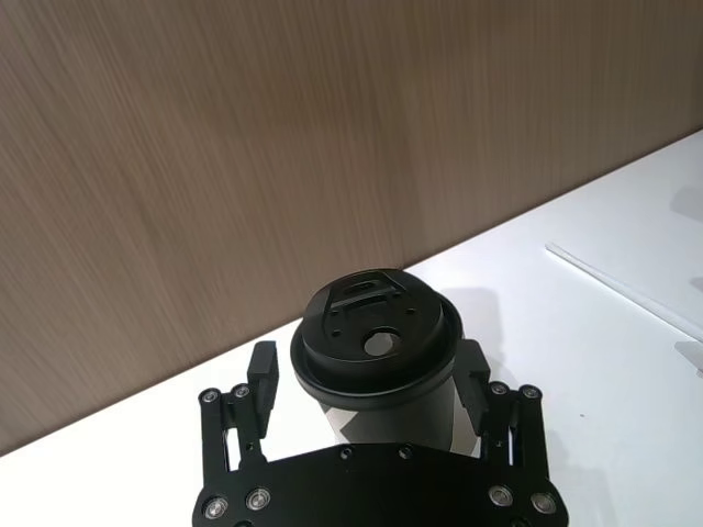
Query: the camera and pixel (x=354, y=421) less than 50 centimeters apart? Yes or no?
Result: Yes
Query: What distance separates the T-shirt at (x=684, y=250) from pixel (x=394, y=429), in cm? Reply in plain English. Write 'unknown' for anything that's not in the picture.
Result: unknown
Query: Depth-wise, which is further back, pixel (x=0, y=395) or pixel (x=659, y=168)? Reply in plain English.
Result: From the camera's viewpoint, the farther of pixel (x=0, y=395) and pixel (x=659, y=168) is pixel (x=659, y=168).
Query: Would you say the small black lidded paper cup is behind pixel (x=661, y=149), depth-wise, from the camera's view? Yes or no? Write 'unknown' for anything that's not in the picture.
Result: No
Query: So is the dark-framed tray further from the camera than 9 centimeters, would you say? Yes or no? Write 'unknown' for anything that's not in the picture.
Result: unknown
